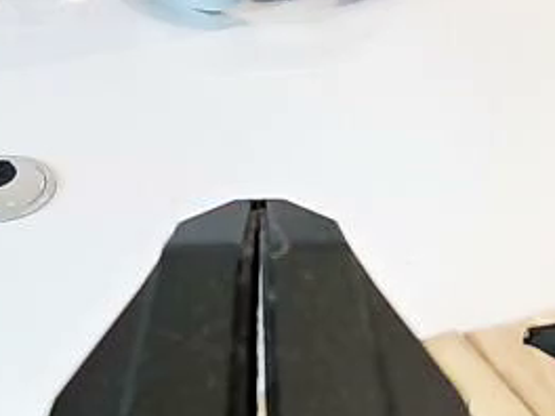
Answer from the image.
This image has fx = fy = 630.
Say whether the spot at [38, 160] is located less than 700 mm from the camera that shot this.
yep
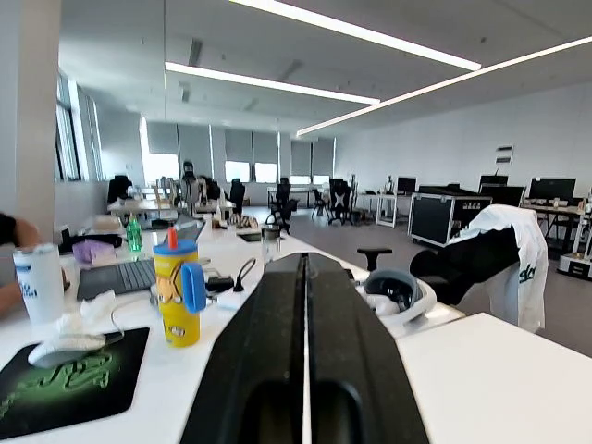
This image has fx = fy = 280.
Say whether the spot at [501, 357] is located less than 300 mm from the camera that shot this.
nope
